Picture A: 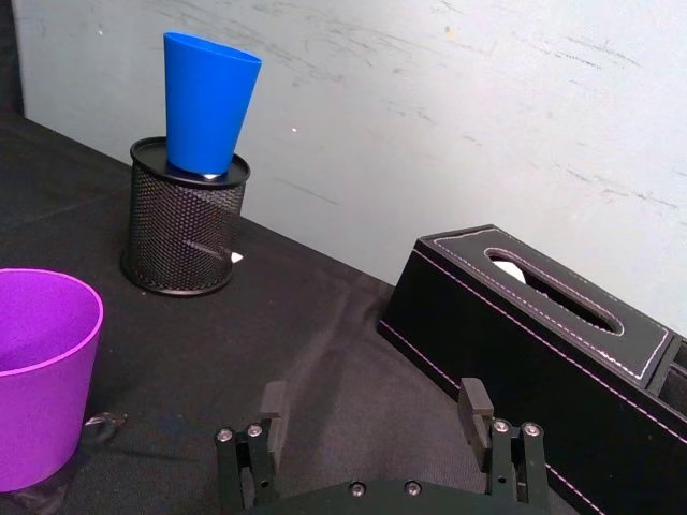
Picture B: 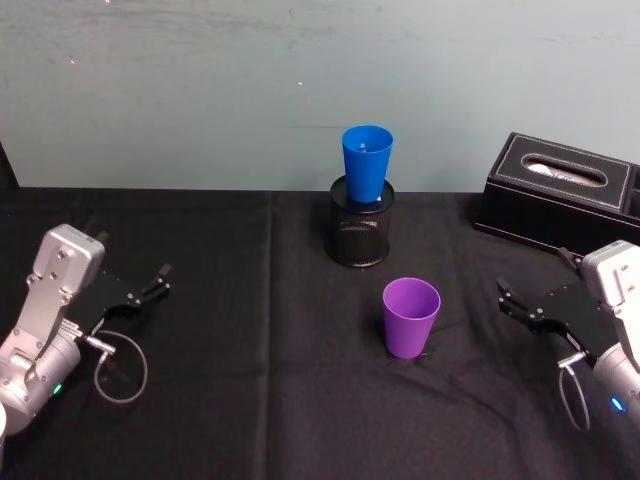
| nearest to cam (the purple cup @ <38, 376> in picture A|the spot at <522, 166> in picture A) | purple cup @ <38, 376> in picture A |
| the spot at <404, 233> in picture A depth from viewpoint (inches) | 27.6 |
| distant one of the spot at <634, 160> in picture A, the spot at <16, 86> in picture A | spot at <16, 86> in picture A |
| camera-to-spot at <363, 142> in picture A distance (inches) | 26.2 |
